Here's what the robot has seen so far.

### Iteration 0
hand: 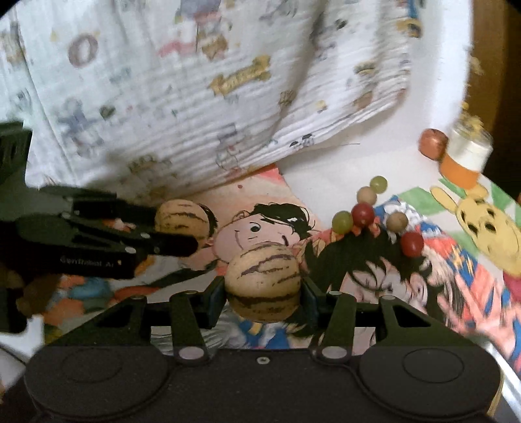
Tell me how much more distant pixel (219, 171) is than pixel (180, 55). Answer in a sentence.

Measured from the camera, pixel (219, 171) sits behind pixel (180, 55) by 11.2 cm.


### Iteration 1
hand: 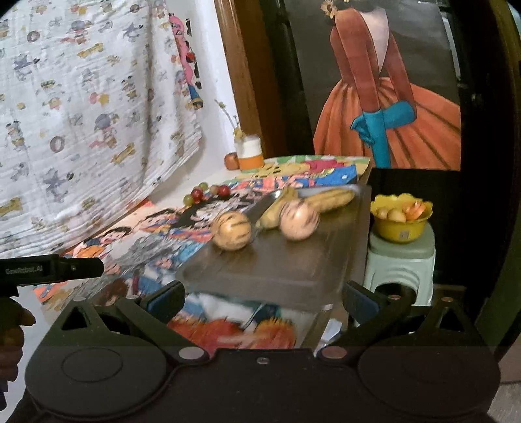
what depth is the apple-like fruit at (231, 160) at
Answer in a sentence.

The picture puts the apple-like fruit at (231, 160) at a depth of 78.1 cm.


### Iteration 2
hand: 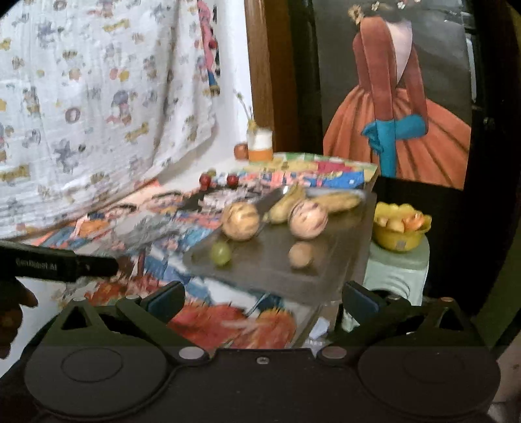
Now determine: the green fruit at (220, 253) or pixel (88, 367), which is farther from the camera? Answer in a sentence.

Of the green fruit at (220, 253) and pixel (88, 367), the one with the larger depth is the green fruit at (220, 253).

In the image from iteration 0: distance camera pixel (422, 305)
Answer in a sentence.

Pixel (422, 305) sits 19.4 cm from the camera.

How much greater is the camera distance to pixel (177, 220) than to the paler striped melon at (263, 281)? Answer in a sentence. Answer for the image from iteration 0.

The additional distance from the camera to pixel (177, 220), beyond the paler striped melon at (263, 281), is 7.4 cm.

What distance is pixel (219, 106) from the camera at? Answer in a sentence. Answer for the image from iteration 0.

Relative to the camera, pixel (219, 106) sits at a depth of 23.7 cm.

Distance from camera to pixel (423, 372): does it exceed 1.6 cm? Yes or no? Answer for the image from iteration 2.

yes

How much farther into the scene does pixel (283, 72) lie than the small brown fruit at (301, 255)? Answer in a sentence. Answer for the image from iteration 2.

Subtracting the depth of the small brown fruit at (301, 255) from that of pixel (283, 72) gives 51.3 cm.

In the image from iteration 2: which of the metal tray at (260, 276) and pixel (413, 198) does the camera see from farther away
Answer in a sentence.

Of the metal tray at (260, 276) and pixel (413, 198), the more remote from the camera is pixel (413, 198).

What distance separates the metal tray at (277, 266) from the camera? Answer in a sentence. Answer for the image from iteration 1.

The metal tray at (277, 266) is at a depth of 26.6 cm.

